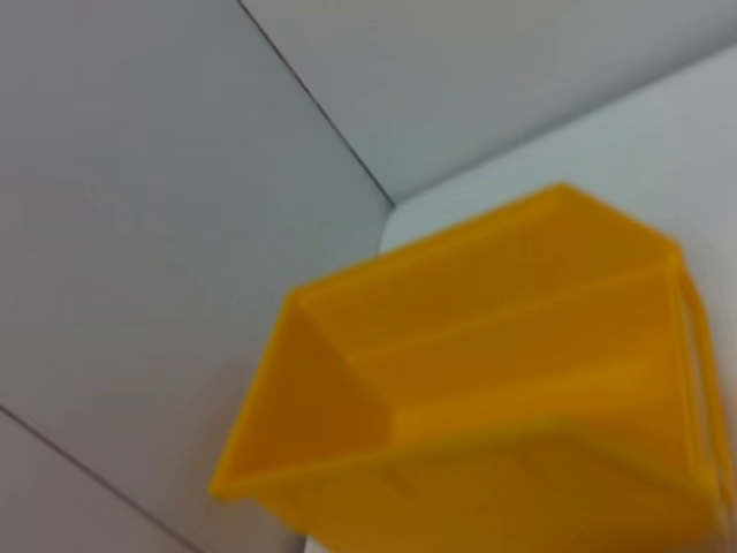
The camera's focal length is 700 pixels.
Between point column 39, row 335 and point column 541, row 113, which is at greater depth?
Point column 541, row 113
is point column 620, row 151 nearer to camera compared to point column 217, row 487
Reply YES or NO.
NO
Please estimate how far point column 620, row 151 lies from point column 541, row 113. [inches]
4.1 inches
